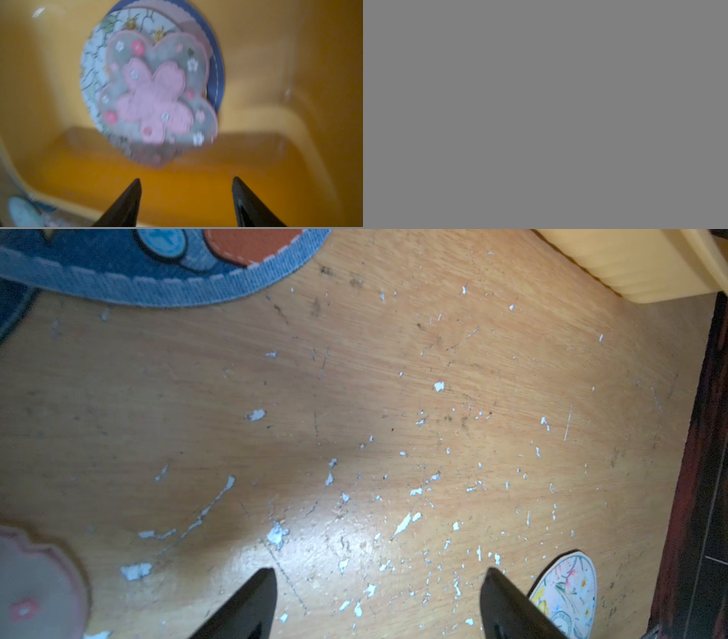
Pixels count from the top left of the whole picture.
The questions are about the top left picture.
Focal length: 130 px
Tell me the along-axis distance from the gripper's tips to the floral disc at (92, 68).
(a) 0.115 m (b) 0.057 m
(a)
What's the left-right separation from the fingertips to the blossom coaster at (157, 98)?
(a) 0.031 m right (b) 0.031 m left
(b)
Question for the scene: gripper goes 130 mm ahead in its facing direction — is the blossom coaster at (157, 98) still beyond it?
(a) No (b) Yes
(a)
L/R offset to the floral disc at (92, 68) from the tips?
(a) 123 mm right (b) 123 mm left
(b)
